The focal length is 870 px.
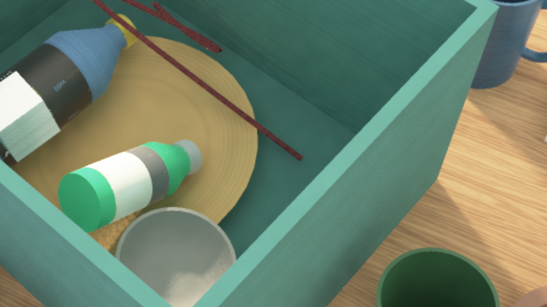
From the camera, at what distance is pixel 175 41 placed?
0.809 metres

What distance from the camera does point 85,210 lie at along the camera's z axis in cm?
64.1

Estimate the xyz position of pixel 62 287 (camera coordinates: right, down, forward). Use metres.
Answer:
(-0.141, 0.090, 0.577)

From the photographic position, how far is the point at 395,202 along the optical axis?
2.199 feet

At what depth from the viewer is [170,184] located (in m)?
0.690

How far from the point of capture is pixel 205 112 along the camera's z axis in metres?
0.775

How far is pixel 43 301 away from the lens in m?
0.672

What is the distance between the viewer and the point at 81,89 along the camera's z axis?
2.377 feet

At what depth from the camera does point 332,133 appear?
2.546ft

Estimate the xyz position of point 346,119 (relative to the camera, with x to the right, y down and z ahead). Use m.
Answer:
(0.064, -0.030, 0.771)

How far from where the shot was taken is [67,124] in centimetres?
76.8

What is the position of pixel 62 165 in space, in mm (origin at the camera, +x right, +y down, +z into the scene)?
(-182, 11, 745)
